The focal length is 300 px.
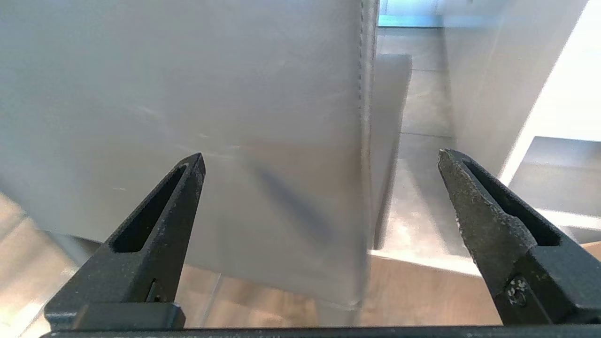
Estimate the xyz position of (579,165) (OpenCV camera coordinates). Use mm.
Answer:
(781, -19, 845)

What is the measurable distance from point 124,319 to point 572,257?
0.308 ft

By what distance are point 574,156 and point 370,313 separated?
2.359 feet

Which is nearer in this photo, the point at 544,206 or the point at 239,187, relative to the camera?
the point at 239,187

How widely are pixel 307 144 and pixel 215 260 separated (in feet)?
0.55

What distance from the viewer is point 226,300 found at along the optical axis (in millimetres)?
774

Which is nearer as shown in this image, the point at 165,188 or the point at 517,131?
the point at 165,188

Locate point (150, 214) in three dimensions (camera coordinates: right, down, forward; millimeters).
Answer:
(-44, 12, 86)

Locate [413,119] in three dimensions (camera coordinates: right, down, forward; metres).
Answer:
(0.470, -0.222, 1.275)

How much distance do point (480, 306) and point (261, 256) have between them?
71.5 cm

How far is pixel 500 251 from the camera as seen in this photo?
0.257ft

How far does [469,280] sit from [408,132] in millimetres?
614

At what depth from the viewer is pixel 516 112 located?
515 millimetres

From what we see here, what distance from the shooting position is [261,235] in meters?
0.21

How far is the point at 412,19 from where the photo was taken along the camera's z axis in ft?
6.36

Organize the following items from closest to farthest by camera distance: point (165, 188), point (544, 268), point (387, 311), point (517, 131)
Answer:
1. point (544, 268)
2. point (165, 188)
3. point (517, 131)
4. point (387, 311)

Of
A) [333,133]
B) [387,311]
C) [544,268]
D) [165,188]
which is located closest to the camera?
[544,268]

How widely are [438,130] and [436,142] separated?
7.2 cm

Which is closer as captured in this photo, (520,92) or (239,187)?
(239,187)

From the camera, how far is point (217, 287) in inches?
31.54

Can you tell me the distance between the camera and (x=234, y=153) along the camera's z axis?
166mm

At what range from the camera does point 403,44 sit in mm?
1815

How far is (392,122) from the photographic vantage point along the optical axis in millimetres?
350
